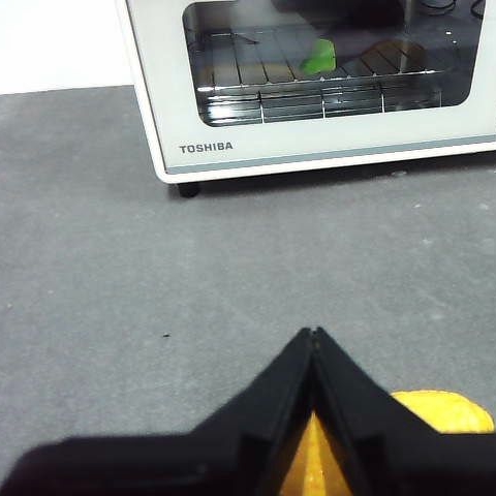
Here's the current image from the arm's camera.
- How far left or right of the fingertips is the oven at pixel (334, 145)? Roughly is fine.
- right by 2 centimetres
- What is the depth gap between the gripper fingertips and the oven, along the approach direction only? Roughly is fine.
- approx. 30 centimetres
